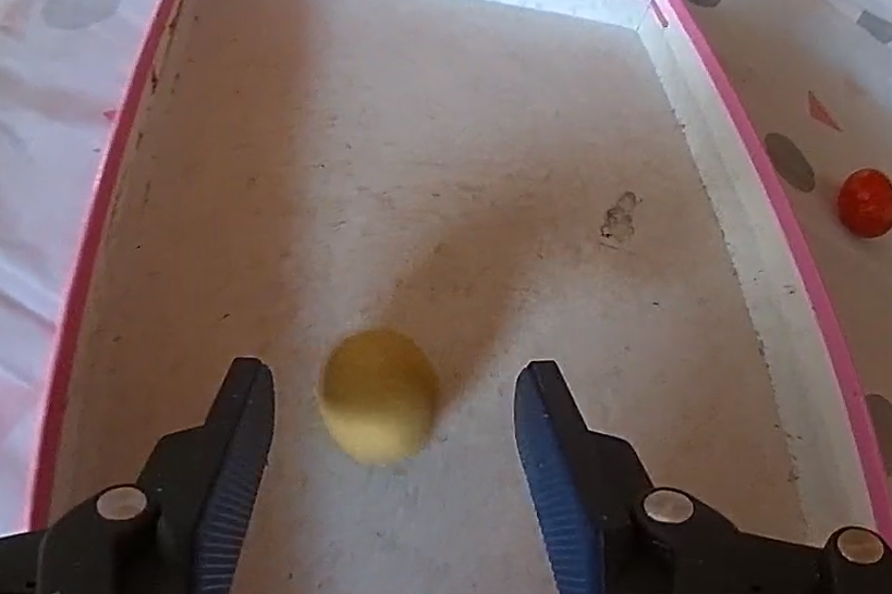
[request] A point one quarter of the way from the red fruit at (866,201) toward the small yellow fruit at (378,395) lies on which side of the red fruit at (866,201), left or right?
[reply] left
[request] To push the small yellow fruit at (378,395) closer to the red fruit at (866,201), which way in the camera image should the gripper shove it, right or left?
[reply] right
[request] A rangefinder aimed at the small yellow fruit at (378,395) accidentally measured the red fruit at (866,201) instead. Is the resulting reading for the small yellow fruit at (378,395) too low or too high?
[reply] too high
[request] Suppose the lens faces north horizontally: is the pink-edged tray at (719,96) more to the west or east of the image centre?
[reply] east
